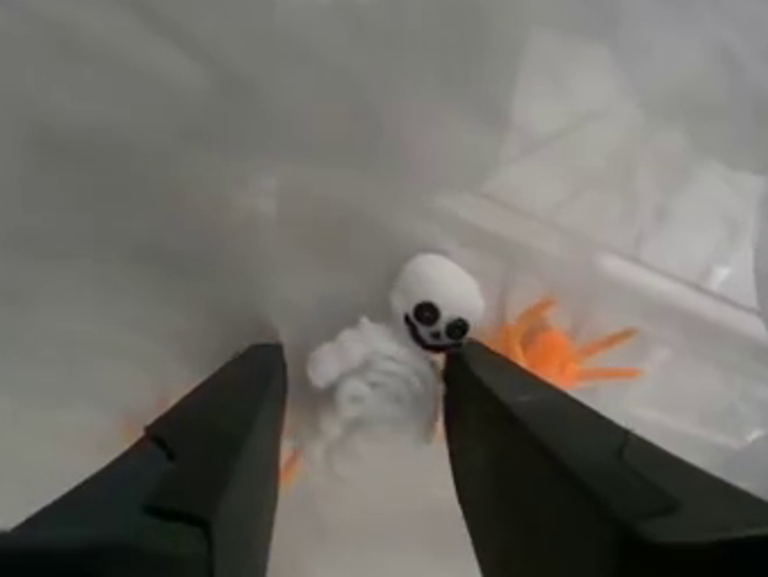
To find the white skeleton in the image after spotting the orange spider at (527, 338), should I look left or right?
left
Numbering them 1 and 2 from the left in this photo, which gets number 1, the orange spider or the white skeleton?
the white skeleton
